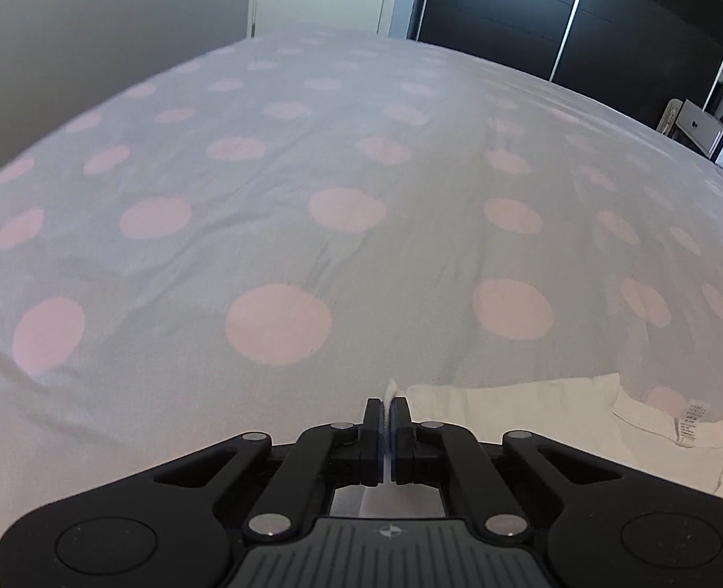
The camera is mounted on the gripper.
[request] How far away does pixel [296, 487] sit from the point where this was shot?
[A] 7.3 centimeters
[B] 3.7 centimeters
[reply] A
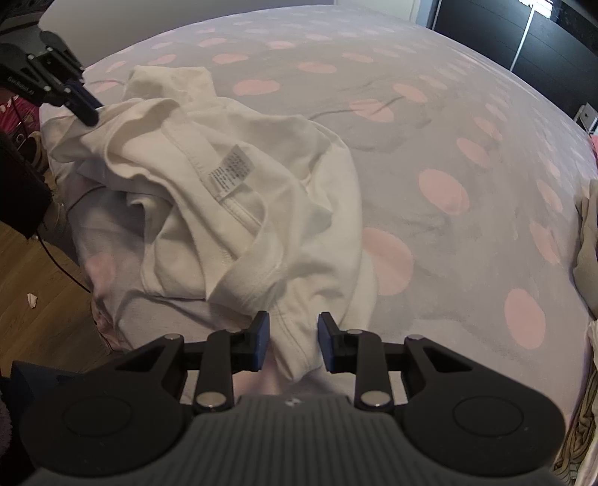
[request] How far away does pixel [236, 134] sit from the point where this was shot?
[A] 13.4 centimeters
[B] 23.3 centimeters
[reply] B
